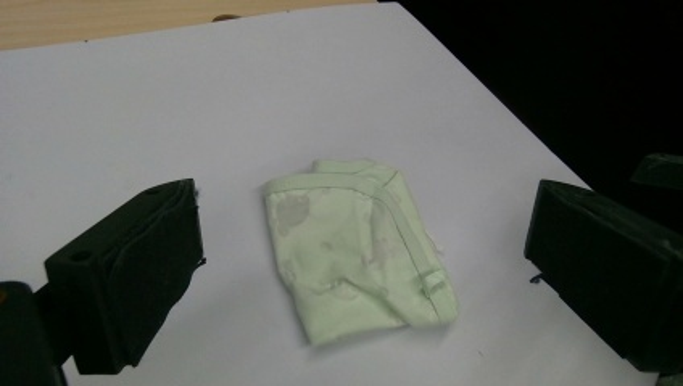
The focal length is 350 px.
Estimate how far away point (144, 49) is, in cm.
29.0
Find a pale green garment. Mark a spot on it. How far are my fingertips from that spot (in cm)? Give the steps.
Where the fingertips would meet: at (372, 199), depth ~ 11.2 cm
Pale green garment: at (363, 275), depth ~ 23.7 cm
Ahead = object depth - fingertip depth = 23.7 - 11.2 = 12.5 cm
Right of the fingertips ~ 0.5 cm
Down from the fingertips ~ 5.4 cm
Total distance = sqrt(ahead**2 + right**2 + down**2) = sqrt(12.5**2 + 0.5**2 + 5.4**2) = 13.6 cm
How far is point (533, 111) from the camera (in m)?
0.58
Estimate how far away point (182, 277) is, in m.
0.08
